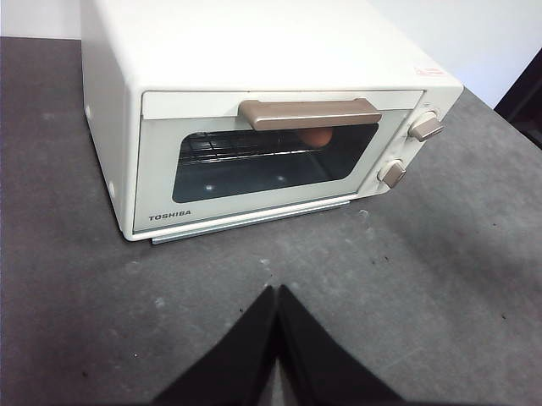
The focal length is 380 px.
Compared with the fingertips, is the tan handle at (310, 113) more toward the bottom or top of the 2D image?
top
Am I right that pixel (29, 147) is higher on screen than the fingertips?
yes
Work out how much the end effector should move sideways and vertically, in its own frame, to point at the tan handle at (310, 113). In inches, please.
1.0 in to the right / 1.2 in up
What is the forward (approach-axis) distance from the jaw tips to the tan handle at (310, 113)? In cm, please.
21.7 cm
